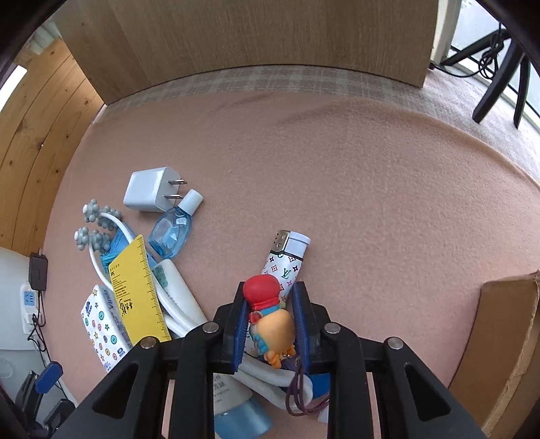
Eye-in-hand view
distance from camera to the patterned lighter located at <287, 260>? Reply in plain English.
I'd say 12.1 cm.
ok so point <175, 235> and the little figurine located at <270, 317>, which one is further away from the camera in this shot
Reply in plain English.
It's point <175, 235>.
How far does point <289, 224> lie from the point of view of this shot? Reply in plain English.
It's about 14.0 cm away.
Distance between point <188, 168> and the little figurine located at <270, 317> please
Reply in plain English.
I'd say 14.5 cm.
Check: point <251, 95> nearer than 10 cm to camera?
No
